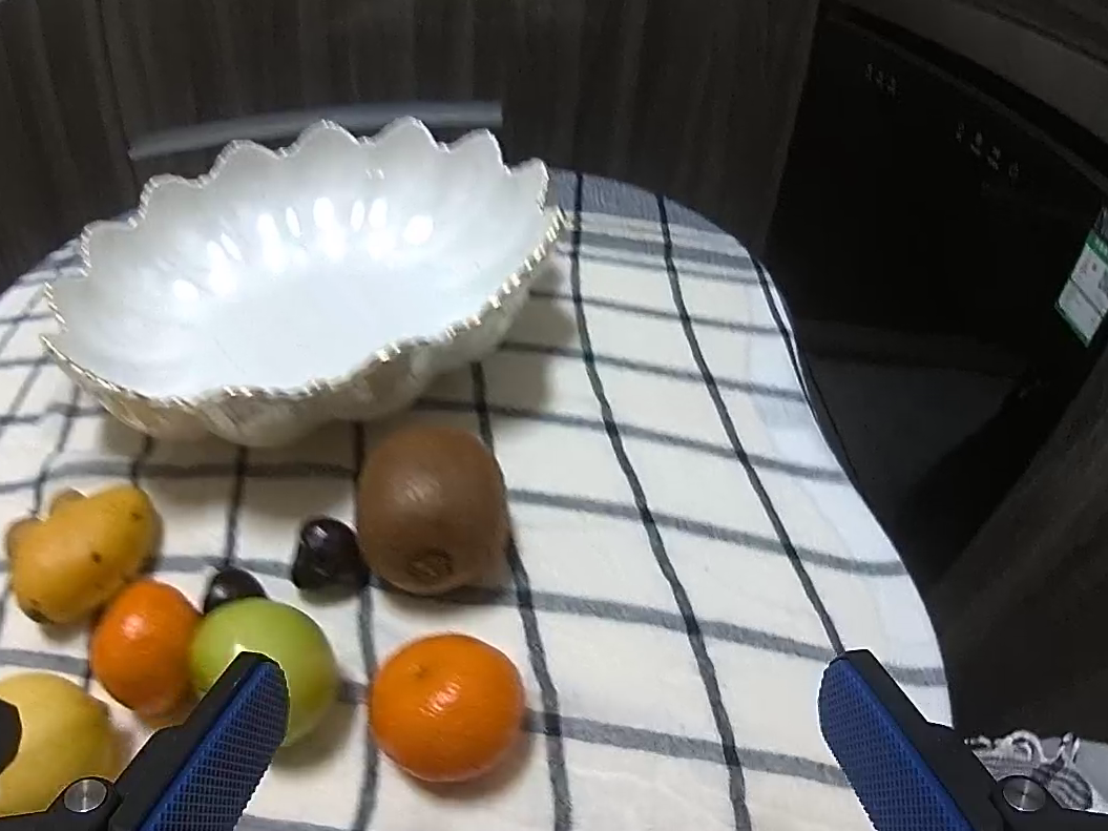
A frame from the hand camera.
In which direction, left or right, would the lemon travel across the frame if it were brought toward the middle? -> right
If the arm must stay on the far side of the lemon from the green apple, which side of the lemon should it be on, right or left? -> left
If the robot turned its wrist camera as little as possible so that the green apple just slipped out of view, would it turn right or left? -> right
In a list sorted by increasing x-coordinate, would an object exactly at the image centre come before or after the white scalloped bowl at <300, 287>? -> after
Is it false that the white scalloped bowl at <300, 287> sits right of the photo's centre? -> yes
